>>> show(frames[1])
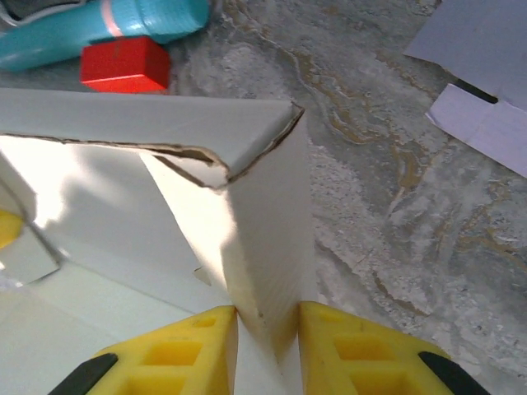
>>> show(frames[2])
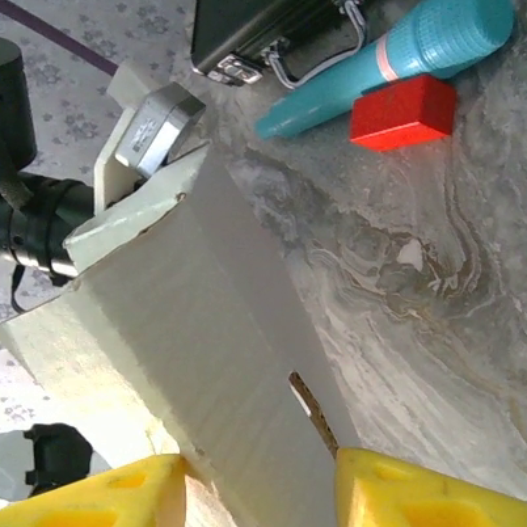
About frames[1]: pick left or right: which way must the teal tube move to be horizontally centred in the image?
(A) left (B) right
B
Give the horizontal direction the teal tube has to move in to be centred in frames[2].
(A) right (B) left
B
